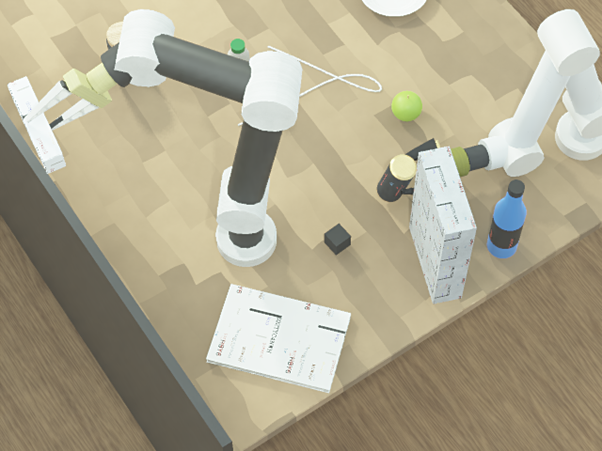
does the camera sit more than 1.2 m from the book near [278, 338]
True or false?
True.
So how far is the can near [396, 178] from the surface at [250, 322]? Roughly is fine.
Just about 0.4 m.
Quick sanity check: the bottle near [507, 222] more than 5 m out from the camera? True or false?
False.
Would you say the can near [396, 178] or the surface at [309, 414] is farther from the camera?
The surface at [309, 414] is deeper.
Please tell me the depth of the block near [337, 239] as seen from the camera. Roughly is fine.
It's about 2.8 m away.
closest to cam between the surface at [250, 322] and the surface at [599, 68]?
The surface at [250, 322] is closest.
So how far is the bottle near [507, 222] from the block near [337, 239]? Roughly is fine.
approx 0.3 m
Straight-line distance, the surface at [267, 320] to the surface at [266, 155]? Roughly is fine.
0.4 m
